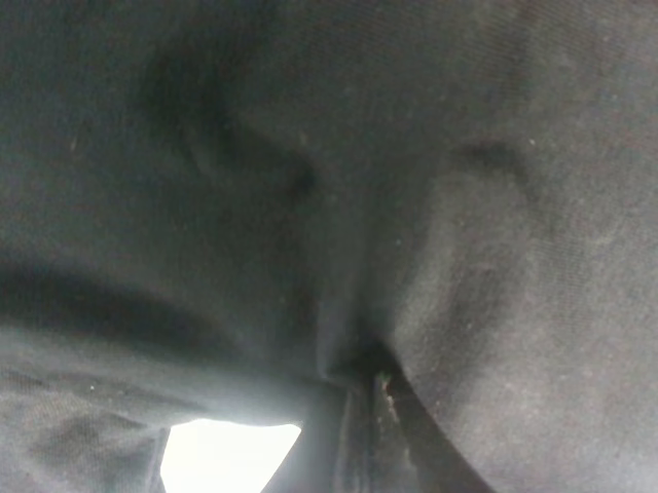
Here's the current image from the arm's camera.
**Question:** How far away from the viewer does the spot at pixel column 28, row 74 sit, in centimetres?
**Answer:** 10.1 centimetres.

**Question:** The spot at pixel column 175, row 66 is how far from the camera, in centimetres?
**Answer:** 10.1 centimetres.

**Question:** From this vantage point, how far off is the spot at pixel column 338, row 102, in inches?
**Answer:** 4.0 inches.

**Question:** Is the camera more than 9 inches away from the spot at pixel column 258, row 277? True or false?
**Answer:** False.

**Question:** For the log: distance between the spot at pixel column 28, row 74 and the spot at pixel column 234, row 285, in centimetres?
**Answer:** 4.9 centimetres.

